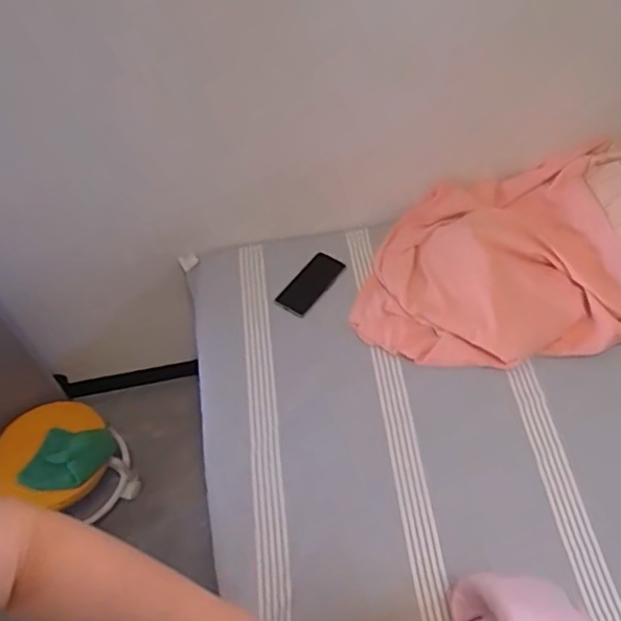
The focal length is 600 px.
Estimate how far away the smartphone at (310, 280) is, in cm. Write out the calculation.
Edge pixels: (334, 258), (286, 310)
Actual size across the line of sight ≈ 14.9 cm
Size in pixels = sqrt((334 - 286)^2 + (310 - 258)^2) = 71 px
Distance from the camera = focal length * actual size / size in pixels = 600 * 14.9 / 71 = 125.9 cm
